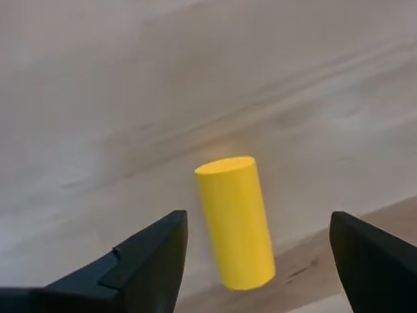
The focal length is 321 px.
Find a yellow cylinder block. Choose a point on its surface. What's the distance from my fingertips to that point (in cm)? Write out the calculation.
Where the fingertips would meet: pixel (265, 227), depth: about 11.0 cm
Yellow cylinder block: pixel (235, 223), depth: about 15.0 cm
Forward = object depth - fingertip depth = 15.0 - 11.0 = 4.0 cm
Right of the fingertips: about -1.0 cm
Down from the fingertips: about 0.5 cm
Distance = sqrt(forward^2 + right^2 + down^2) = sqrt(4.0^2 + (-1.0)^2 + 0.5^2) = 4.2 cm
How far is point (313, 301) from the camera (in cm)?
19.1
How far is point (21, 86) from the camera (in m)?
0.152
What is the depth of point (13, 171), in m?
0.160
